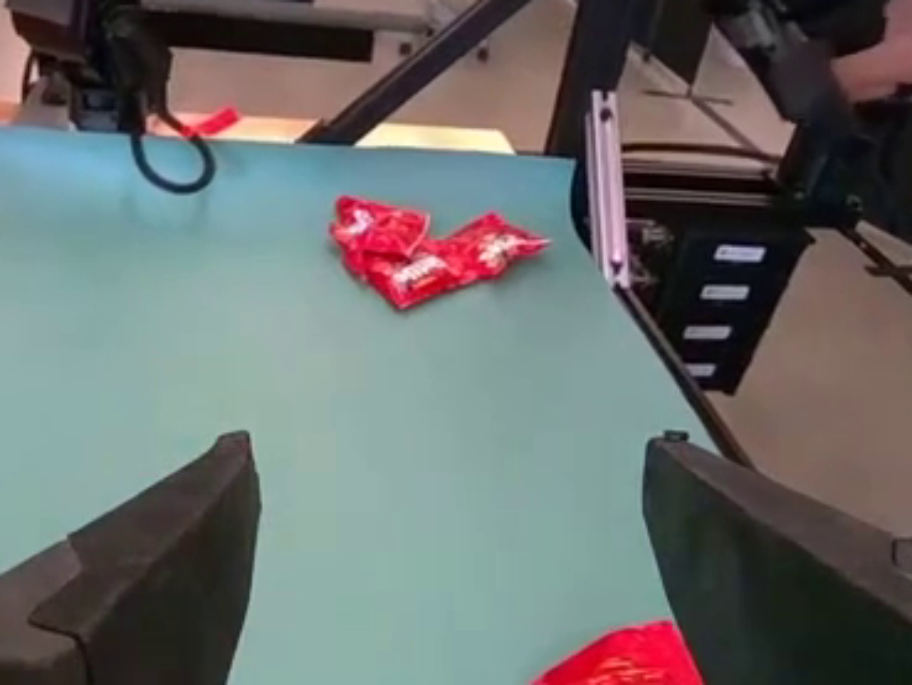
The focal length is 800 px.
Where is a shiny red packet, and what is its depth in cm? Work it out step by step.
Pixel: (379, 228)
Opposite edges: (336, 221), (420, 239)
Apparent size = √((420 - 336)² + (239 - 221)²) = 86 px
Physical size ≈ 6.2 cm
Distance = focal length × physical size / apparent size = 800 × 6.2 / 86 = 57.7 cm
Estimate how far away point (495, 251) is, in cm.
57.5
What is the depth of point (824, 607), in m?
0.069
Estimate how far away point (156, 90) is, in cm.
59.1
